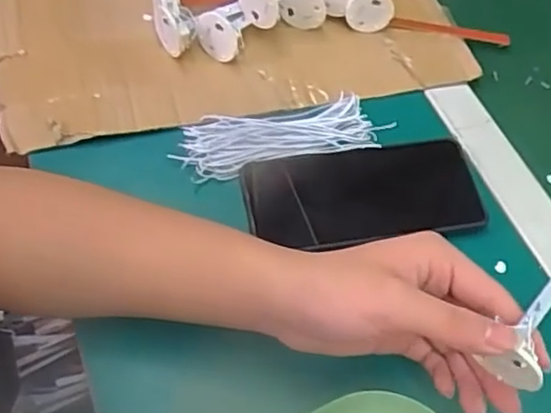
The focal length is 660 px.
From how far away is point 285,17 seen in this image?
536 millimetres

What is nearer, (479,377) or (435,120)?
(479,377)

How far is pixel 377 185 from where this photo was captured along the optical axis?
464mm

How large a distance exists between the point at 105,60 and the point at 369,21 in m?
0.211

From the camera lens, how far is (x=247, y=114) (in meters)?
0.485

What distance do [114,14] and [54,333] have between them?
21.56 inches

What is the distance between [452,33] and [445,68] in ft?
0.159

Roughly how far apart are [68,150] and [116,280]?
0.484ft

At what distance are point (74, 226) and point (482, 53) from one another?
372mm

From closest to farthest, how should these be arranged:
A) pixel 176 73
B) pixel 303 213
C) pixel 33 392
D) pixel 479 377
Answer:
pixel 479 377, pixel 303 213, pixel 176 73, pixel 33 392

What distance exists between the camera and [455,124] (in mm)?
504

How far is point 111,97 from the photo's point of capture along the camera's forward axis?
48.7cm

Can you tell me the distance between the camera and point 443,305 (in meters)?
0.297

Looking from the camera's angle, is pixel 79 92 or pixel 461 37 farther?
pixel 461 37

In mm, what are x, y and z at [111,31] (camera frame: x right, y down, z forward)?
(-129, -138, 529)

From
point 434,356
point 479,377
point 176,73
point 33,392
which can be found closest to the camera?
point 479,377

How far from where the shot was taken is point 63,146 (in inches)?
18.17

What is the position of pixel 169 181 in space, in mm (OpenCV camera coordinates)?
(-73, -17, 459)

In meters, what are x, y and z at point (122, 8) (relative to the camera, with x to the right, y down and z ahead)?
(-0.123, -0.159, 0.542)

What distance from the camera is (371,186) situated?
1.522ft

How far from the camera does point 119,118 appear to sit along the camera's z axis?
47.4 centimetres

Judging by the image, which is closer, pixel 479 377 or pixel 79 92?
pixel 479 377

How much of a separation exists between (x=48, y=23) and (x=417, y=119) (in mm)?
299
